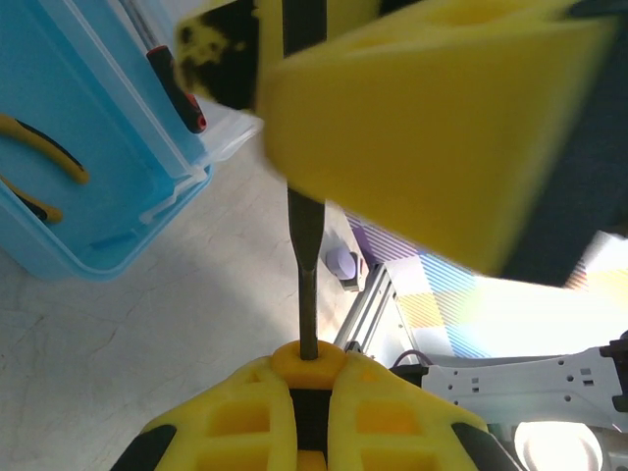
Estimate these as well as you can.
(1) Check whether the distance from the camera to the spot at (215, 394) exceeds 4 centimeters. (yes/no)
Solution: yes
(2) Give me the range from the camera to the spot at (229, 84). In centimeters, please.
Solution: Around 9.4 centimeters.
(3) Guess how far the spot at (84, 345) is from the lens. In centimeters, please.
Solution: The spot at (84, 345) sits about 28.8 centimeters away.
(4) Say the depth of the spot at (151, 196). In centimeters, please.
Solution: Somewhere near 35.6 centimeters.
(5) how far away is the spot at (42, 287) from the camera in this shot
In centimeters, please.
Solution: Approximately 27.2 centimeters.
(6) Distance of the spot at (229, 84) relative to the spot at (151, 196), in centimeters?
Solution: Just about 29.1 centimeters.
